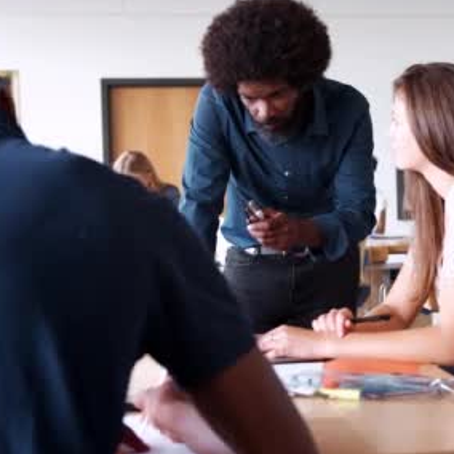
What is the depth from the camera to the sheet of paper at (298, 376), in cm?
157.5
